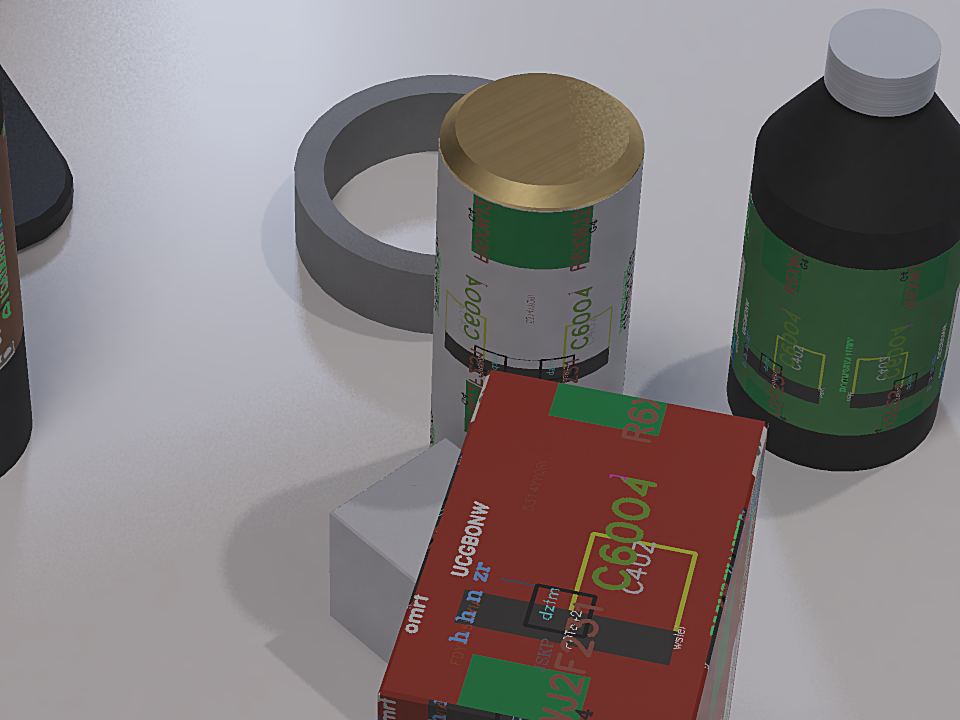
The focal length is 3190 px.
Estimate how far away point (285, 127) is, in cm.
102.5
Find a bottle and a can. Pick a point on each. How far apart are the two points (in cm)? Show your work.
Bottle: pixel (851, 254), depth ~ 86.4 cm
Can: pixel (532, 240), depth ~ 81.2 cm
Difference across the image ~ 8.7 cm
Depth difference = 86.4 - 81.2 = 5.2 cm
Straight-line distance = sqrt(difference across the image**2 + depth difference**2) = sqrt(8.7**2 + 5.2**2) = 10.1 cm
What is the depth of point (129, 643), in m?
0.867
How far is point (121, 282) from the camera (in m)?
0.970
